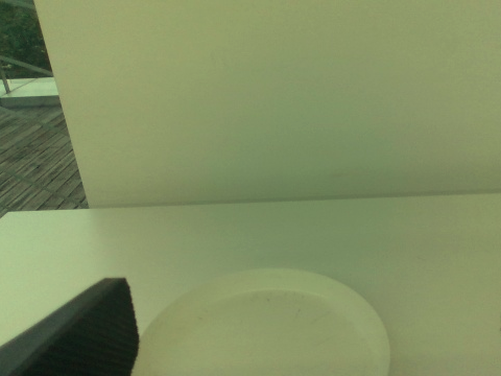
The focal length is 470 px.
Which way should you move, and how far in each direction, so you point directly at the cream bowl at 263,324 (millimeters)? Left by 34 mm, down by 175 mm
